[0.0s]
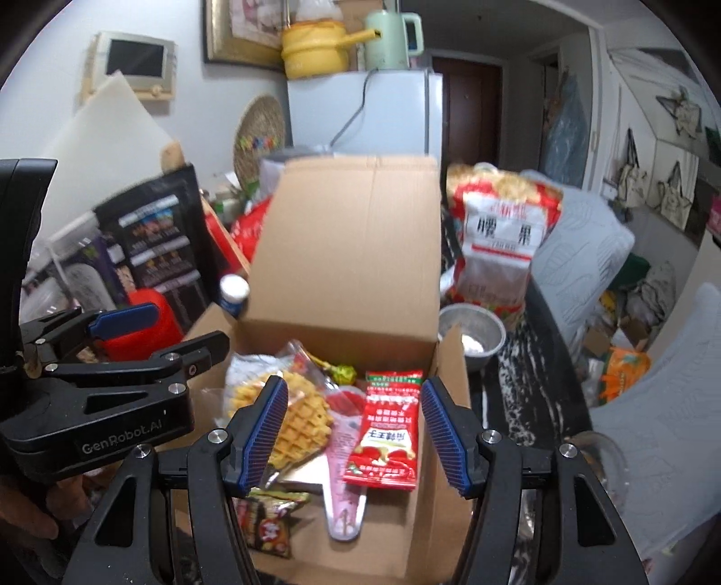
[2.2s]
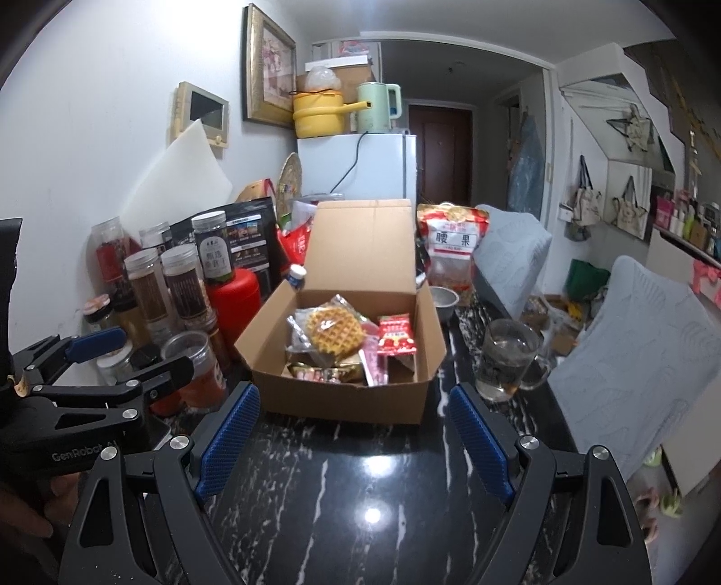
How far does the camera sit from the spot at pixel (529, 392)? 15.4 in.
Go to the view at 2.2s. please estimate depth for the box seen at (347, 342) It's roughly 17.2 in from the lens.
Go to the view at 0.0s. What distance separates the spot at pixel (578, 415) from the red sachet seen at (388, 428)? Close to 11.1 in.
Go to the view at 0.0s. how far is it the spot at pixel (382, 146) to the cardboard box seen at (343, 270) About 27.3 in.
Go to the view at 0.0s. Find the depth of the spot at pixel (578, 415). Roughly 10.5 in from the viewpoint.
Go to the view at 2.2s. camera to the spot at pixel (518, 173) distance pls The spot at pixel (518, 173) sits about 69.1 in away.
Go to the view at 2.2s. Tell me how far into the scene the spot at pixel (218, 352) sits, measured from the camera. I'd estimate 17.2 in.
